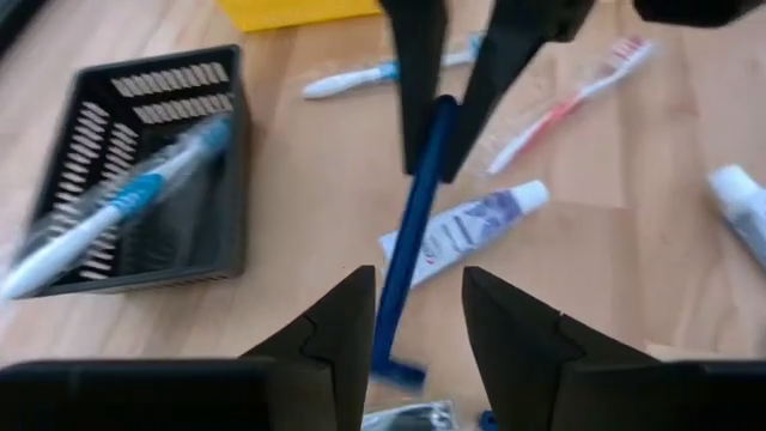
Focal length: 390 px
<question>Distance from the jaw tips to the white toothpaste tube near [463, 228] along the approach axis?</question>
<answer>11.1 cm</answer>
<question>Which way, and how far, should the hand shift sideways to be centered on the white toothpaste tube near [463, 228]?</question>
<answer>right 3.4 cm</answer>
